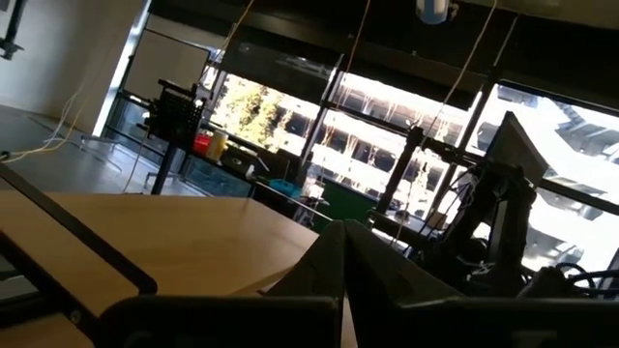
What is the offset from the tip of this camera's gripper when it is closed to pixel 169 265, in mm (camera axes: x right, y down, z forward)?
(-126, 52, 143)

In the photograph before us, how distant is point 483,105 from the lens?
2.89m

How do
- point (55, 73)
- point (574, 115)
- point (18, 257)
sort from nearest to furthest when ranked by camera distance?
1. point (18, 257)
2. point (574, 115)
3. point (55, 73)

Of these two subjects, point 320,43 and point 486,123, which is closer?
point 486,123

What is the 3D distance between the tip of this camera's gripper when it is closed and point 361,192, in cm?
321.2

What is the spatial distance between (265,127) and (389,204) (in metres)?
2.42

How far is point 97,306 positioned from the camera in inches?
7.06

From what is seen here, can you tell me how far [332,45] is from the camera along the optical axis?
3280mm

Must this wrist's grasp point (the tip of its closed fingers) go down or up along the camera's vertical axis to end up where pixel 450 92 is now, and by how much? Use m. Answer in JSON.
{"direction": "up", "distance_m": 0.789}

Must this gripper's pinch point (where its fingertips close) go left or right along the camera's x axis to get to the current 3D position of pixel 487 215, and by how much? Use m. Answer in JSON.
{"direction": "right", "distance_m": 0.336}

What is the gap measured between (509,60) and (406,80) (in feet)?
2.92

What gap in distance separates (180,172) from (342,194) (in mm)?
1943

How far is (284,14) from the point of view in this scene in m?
3.40

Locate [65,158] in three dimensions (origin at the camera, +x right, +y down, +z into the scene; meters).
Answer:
(-2.236, -0.176, 2.803)

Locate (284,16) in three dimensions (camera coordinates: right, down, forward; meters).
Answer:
(-0.300, -1.755, 3.403)

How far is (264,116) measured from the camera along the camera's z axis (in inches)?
137.37

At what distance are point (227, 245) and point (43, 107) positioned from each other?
13.292 ft

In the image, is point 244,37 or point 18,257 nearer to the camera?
point 18,257

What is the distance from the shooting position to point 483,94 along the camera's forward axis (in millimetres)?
2901

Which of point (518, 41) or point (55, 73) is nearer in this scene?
point (518, 41)

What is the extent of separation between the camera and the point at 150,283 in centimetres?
16.6

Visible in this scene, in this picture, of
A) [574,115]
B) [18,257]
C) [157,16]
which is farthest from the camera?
[157,16]

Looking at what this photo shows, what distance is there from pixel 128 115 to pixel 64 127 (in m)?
0.64

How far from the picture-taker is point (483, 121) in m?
2.90

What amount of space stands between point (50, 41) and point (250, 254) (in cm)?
406.4

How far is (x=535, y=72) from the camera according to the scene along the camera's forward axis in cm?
268.6

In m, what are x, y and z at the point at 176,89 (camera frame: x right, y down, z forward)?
(-1.051, -0.682, 2.411)
